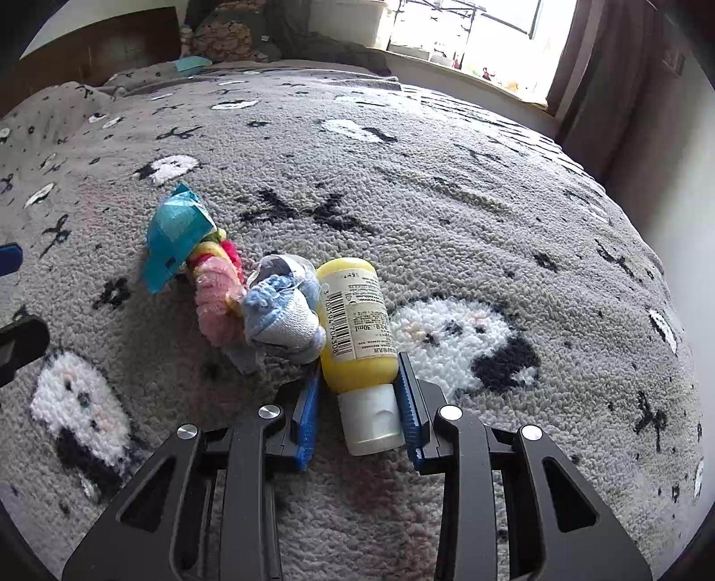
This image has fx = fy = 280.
<question>What's the distance between the surface at (524,335) and the surface at (342,458) (centimeters)? Reply in plain English.</question>
<answer>The segment joining the surface at (524,335) and the surface at (342,458) has a length of 12.6 centimeters.</answer>
<question>Is it more than 8.5 centimeters from the camera to the surface at (292,470)?</question>
<answer>No</answer>
<question>Calculate the distance from the surface at (283,450) to the surface at (292,470). I need it in centimeters. Reply in plain English.</question>
<answer>The Euclidean distance from the surface at (283,450) to the surface at (292,470) measures 0.7 centimeters.</answer>
<question>Which one is less deep in the scene, the surface at (342,458) or the surface at (464,428)? Reply in plain English.</question>
<answer>Comparing how far the surface at (342,458) and the surface at (464,428) are from the camera, the nearer is the surface at (464,428).</answer>
<question>What's the z-distance of the surface at (293,112) from the camera (centimeters)? Reply in plain English.</question>
<answer>From the lens, the surface at (293,112) is about 33.3 centimeters away.</answer>
<question>How far into the scene is the surface at (524,335), counting from the camera (centimeters)? Reply in plain English.</question>
<answer>The range from the camera to the surface at (524,335) is 14.5 centimeters.</answer>
<question>What's the z-distance of the surface at (283,450) from the camera (centimeters)? Reply in plain English.</question>
<answer>The camera is separated from the surface at (283,450) by 6.6 centimeters.</answer>
<question>please estimate depth for the surface at (545,141)
I need it in centimeters. Reply in plain English.</question>
<answer>In this image, the depth of the surface at (545,141) is roughly 67.7 centimeters.</answer>
